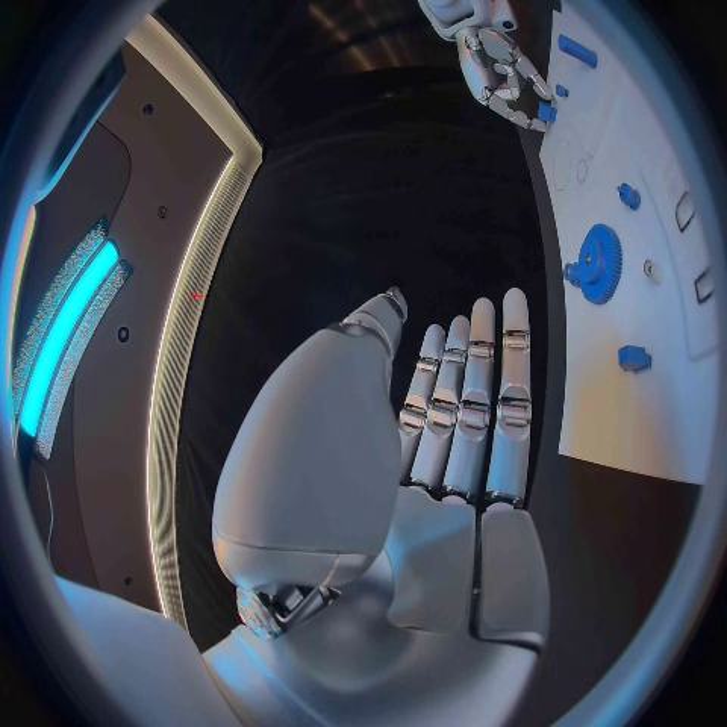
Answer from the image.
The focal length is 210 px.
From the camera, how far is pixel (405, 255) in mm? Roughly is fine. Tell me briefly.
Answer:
Its depth is about 604mm.
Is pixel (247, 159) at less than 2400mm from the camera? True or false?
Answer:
True.
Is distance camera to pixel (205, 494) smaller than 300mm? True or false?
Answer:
False.
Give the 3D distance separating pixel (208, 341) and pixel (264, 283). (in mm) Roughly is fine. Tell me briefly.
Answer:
Looks like 474mm.
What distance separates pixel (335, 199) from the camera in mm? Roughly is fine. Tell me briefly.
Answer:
Depth: 780mm.
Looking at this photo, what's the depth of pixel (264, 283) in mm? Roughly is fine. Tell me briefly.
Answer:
That's 839mm.
